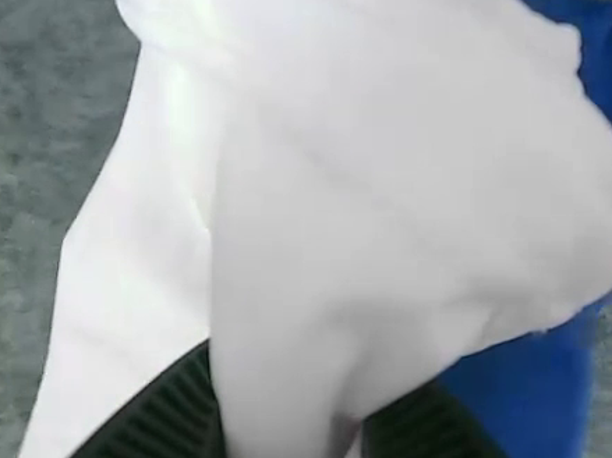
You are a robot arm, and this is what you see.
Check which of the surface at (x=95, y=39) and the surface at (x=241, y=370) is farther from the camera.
the surface at (x=95, y=39)

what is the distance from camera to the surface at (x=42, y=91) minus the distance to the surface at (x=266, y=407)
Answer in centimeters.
8.2 cm

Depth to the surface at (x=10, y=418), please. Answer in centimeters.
21.4 cm

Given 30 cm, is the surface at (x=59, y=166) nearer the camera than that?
yep

